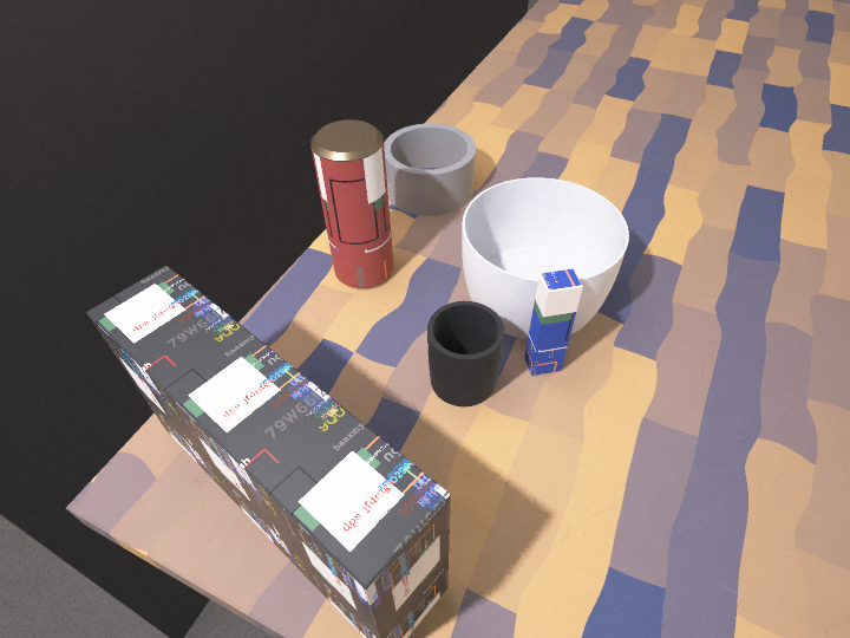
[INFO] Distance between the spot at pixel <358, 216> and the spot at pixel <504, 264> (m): 0.144
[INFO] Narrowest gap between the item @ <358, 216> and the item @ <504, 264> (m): 0.061
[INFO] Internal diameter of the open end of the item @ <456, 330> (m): 0.045
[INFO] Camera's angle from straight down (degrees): 42
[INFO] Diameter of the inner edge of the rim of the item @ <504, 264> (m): 0.122
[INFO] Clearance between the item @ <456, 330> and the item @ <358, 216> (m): 0.094
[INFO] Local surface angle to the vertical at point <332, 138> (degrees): 90
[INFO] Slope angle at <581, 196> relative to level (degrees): 89
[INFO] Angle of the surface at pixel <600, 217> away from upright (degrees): 2
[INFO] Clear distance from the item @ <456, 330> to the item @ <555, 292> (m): 0.025
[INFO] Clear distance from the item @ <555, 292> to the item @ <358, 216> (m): 0.140
